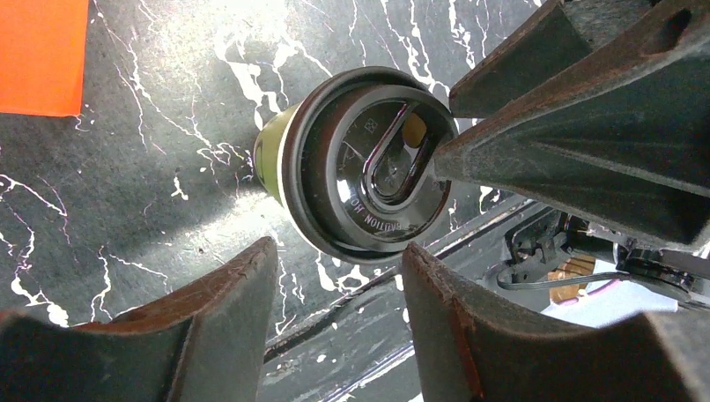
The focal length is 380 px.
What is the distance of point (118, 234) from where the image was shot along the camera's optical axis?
0.228m

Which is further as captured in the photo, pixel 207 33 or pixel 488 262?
pixel 488 262

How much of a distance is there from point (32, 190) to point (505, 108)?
0.243 meters

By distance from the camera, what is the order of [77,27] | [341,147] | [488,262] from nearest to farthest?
1. [341,147]
2. [77,27]
3. [488,262]

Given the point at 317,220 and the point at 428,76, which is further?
the point at 428,76

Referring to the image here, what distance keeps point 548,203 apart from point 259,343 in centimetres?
10.5

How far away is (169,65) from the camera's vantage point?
226mm

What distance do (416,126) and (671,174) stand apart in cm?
9.2

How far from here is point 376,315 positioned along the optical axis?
33.4 centimetres

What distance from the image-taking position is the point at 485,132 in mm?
119

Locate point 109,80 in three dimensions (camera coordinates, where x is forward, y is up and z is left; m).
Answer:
(0.213, 0.069, 0.141)

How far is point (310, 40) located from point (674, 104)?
0.726 feet

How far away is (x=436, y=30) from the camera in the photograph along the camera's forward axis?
0.312 metres

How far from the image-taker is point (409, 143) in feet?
0.551

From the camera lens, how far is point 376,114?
154 mm

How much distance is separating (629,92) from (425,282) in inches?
2.73

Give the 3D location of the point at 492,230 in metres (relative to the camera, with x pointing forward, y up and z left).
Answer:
(0.384, -0.030, -0.138)

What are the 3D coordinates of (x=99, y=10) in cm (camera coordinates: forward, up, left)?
(20.6, 10.6, 14.2)

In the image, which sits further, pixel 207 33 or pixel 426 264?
pixel 207 33

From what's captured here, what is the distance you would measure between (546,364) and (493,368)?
0.046 ft

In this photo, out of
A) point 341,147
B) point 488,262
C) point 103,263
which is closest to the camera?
point 341,147

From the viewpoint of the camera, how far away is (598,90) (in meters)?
0.090

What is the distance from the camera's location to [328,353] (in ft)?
1.041
